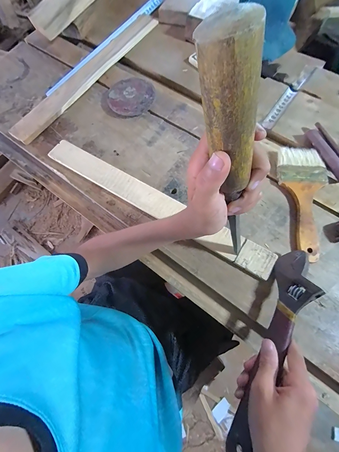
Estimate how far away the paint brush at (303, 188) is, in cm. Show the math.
Edges: (310, 148), (310, 262)
Actual size parallel to the image plane ≈ 17.6 cm
Size in the image = 262 − 148 = 114 px
Focal length ≈ 210 px
Depth = focal length × actual size / size in the image = 210 × 17.6 / 114 = 32.4 cm
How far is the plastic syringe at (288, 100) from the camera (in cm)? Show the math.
Edges: (311, 66), (264, 128)
Actual size parallel to the image plane ≈ 15.0 cm
Size in the image = √((311 − 264)² + (128 − 66)²) = 78 px
Depth = focal length × actual size / size in the image = 210 × 15.0 / 78 = 40.4 cm
